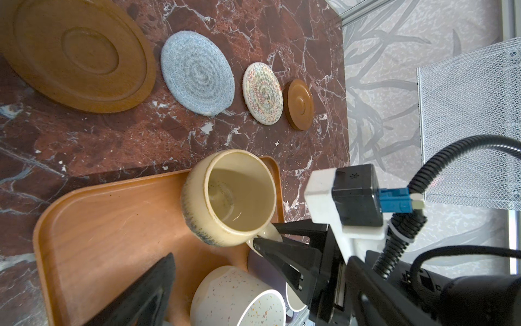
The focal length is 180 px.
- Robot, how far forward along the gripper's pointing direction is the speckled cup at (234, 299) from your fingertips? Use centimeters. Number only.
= 5.4
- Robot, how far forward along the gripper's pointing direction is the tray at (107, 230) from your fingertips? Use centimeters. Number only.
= 7.6
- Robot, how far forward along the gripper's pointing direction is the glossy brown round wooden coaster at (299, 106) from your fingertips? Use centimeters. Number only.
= 37.0
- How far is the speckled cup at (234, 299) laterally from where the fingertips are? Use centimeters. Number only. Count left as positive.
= 2.6
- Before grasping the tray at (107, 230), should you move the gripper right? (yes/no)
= no
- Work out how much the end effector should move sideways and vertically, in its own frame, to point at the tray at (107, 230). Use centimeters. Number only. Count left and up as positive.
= 15.1, -5.1
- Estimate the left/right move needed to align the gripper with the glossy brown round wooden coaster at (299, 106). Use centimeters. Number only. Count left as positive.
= -9.7
